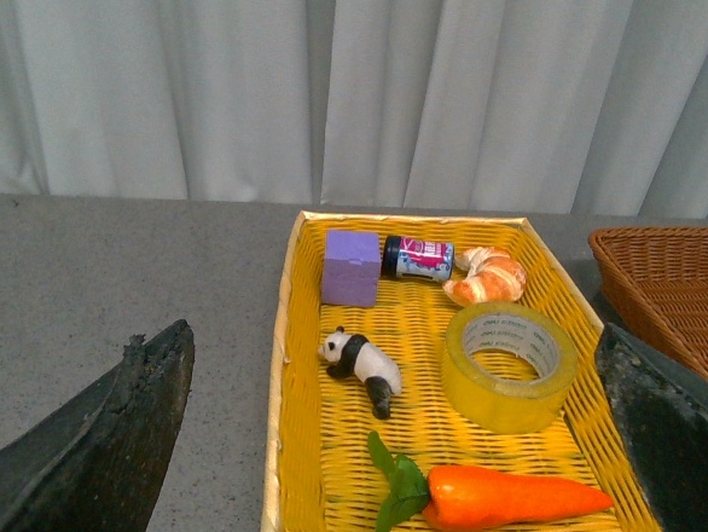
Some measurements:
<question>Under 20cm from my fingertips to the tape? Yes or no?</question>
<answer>No</answer>
